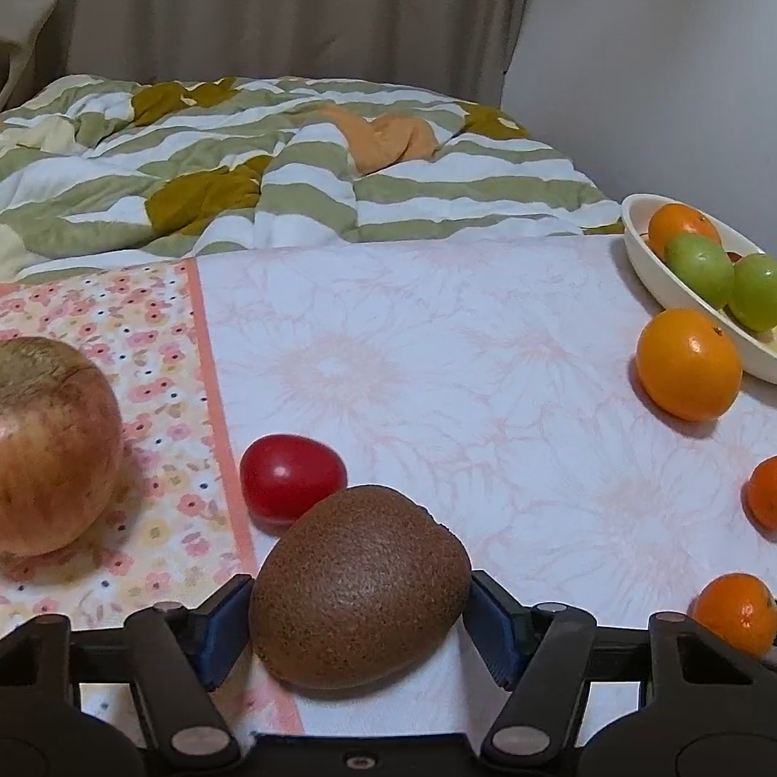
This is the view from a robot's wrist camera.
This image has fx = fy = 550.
Operator: How much jaw opening does the kiwi require?
[1] 6 centimeters
[2] 12 centimeters
Robot: [1] 6 centimeters
Operator: dist the green striped quilt at (104, 172) to the kiwi at (363, 583)?
[1] 74 centimeters
[2] 42 centimeters
Robot: [1] 74 centimeters
Operator: In this image, which is closer: the kiwi or the green striped quilt?
[1] the kiwi
[2] the green striped quilt
Robot: [1] the kiwi
Operator: What is the depth value of the red tomato at (286, 471)?
[1] 9 centimeters
[2] 3 centimeters
[3] 5 centimeters
[4] 17 centimeters
Robot: [4] 17 centimeters
